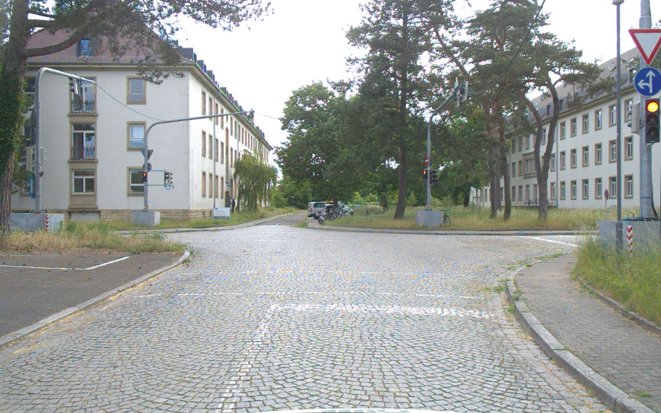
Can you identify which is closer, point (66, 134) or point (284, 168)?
point (66, 134)

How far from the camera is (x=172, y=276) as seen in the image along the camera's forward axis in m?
12.2

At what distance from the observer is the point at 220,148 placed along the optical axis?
5736 cm

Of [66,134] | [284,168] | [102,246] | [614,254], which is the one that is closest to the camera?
[614,254]

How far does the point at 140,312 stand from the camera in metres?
8.02

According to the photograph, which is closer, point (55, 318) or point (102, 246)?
point (55, 318)

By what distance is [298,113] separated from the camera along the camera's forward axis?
52604 millimetres

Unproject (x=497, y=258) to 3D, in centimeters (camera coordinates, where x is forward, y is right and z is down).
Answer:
(1610, 468, 154)

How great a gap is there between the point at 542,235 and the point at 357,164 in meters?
13.6

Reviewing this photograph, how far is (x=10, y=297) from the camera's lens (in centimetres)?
911

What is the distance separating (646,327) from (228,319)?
5205mm

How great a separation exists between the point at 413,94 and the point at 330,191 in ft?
50.3

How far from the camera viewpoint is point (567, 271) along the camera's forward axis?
40.5 feet

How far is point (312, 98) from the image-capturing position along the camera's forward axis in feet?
175

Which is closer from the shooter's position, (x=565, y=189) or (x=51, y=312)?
(x=51, y=312)

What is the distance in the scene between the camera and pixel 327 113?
177ft

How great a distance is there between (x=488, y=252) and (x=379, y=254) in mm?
4170

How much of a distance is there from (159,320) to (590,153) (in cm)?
6191

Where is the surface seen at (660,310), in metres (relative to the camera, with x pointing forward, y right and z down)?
(6.74, 3.93, 1.24)

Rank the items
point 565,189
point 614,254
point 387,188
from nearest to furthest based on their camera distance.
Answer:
point 614,254 → point 565,189 → point 387,188

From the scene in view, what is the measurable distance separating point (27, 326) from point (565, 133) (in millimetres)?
68632

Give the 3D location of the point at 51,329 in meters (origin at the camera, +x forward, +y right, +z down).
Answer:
(7.30, -3.74, 1.58)

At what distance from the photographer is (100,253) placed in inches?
624
